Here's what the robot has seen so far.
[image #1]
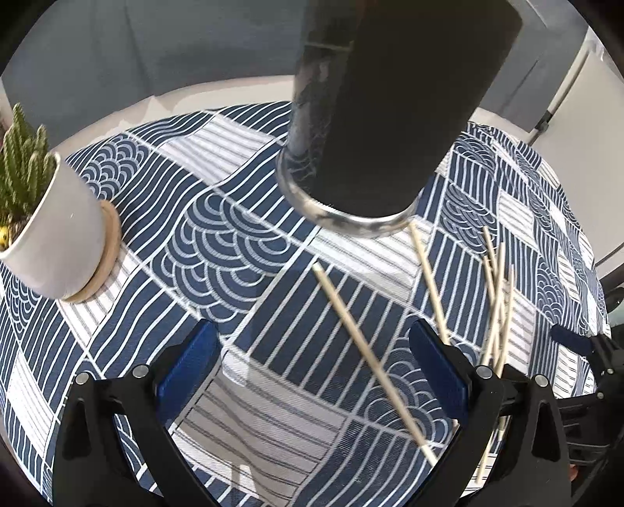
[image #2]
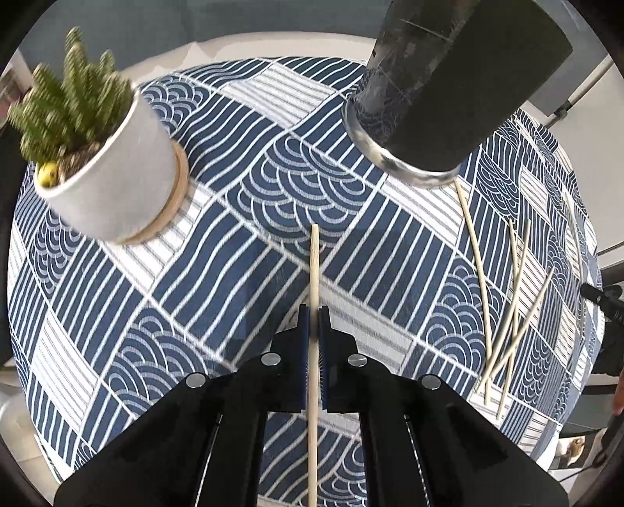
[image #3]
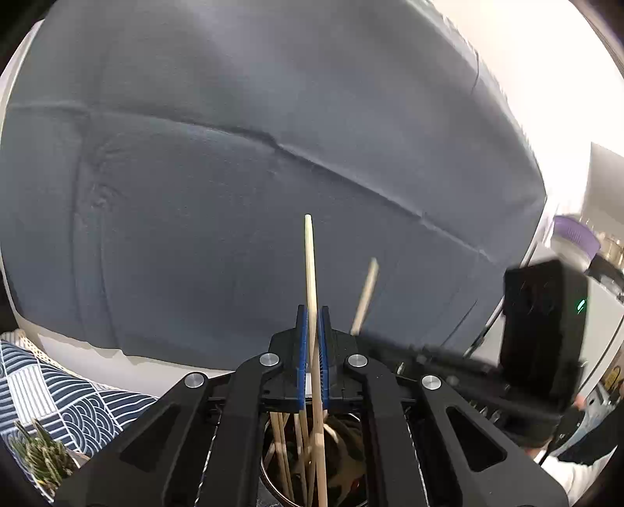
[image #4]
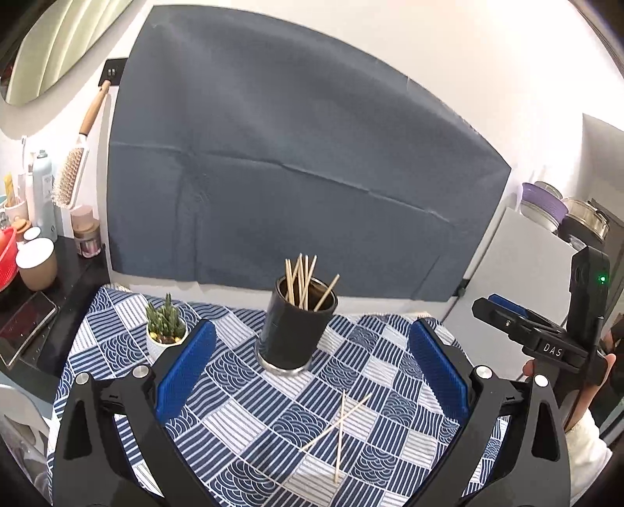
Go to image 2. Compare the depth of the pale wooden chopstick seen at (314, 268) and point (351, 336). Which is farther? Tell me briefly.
Looks like the pale wooden chopstick seen at (314, 268).

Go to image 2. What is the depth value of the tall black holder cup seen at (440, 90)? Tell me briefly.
Maybe 10.0 cm.

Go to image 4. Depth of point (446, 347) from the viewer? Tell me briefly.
Looks like 8.4 cm.

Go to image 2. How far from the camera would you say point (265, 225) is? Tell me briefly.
Close to 13.8 cm.

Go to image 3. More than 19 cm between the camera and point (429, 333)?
yes

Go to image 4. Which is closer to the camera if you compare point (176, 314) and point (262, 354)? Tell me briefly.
Looks like point (176, 314).

